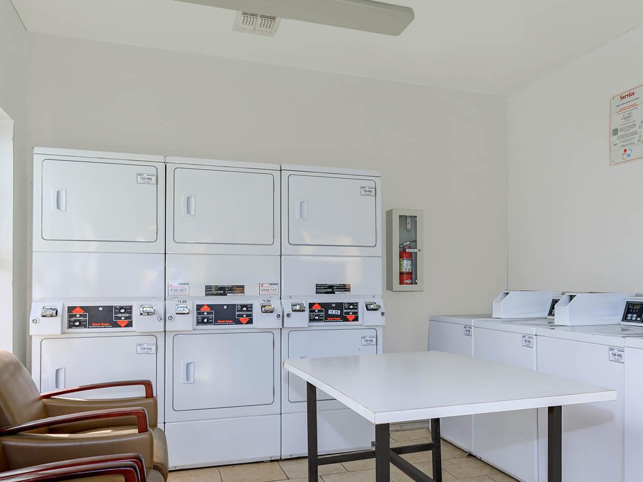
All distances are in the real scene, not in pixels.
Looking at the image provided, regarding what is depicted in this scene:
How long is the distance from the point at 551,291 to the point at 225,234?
253 cm

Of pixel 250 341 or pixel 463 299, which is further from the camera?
pixel 463 299

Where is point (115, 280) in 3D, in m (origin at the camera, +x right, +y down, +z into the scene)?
(-1.29, 0.27, 4.00)

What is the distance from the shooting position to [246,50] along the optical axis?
459 centimetres

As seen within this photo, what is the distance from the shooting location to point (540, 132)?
4779mm

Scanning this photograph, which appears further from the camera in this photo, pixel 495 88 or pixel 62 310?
pixel 495 88

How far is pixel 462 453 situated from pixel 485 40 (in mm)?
2988

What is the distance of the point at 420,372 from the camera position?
2.48m

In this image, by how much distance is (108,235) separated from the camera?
158 inches

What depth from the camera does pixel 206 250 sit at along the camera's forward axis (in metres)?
4.14

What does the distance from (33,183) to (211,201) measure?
1.04 metres

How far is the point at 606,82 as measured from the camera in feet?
13.1

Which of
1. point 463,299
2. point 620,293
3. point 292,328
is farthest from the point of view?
point 463,299

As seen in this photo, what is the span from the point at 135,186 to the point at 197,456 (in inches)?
72.2

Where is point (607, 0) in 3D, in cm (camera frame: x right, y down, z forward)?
(171, -143, 348)

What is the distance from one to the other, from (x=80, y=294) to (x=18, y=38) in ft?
5.53

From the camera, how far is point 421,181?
508 centimetres

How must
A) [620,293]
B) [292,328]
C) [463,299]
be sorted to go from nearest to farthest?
[620,293], [292,328], [463,299]

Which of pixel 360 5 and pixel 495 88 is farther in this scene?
pixel 495 88

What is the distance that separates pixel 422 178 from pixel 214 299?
6.88ft

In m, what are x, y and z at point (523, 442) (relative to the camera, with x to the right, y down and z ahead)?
(1.24, 1.24, 3.42)

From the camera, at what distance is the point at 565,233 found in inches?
173

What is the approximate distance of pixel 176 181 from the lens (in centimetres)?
415
